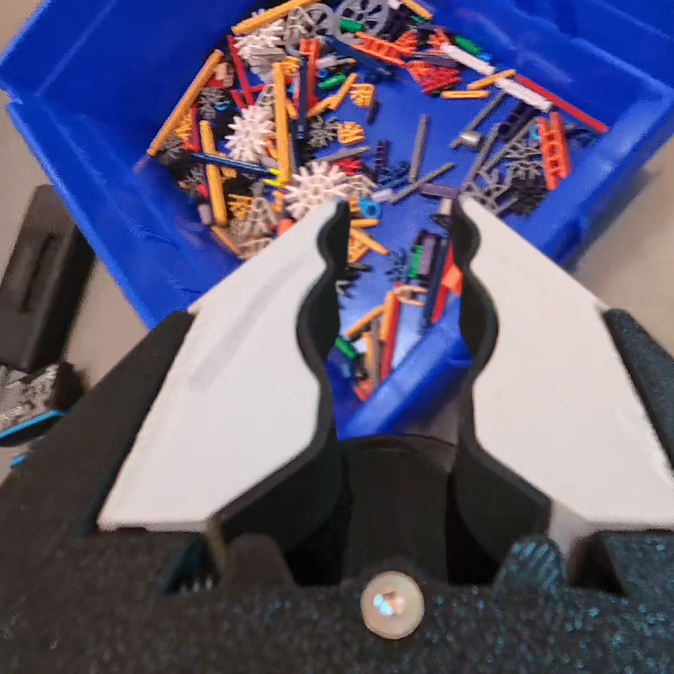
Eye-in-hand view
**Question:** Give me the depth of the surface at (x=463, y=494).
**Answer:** 7.9 centimeters

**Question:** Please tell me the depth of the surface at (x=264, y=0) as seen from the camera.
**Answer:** 34.7 centimeters

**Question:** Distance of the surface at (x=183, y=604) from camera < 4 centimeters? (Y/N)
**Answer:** N

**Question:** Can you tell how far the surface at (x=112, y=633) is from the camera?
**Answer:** 5.8 centimeters

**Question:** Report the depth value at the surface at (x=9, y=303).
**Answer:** 40.1 centimeters

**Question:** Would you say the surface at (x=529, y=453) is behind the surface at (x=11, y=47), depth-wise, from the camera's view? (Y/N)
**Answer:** N

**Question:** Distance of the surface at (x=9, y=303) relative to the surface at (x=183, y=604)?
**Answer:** 40.3 centimeters

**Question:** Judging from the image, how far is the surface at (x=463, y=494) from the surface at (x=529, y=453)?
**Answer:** 1.4 centimeters

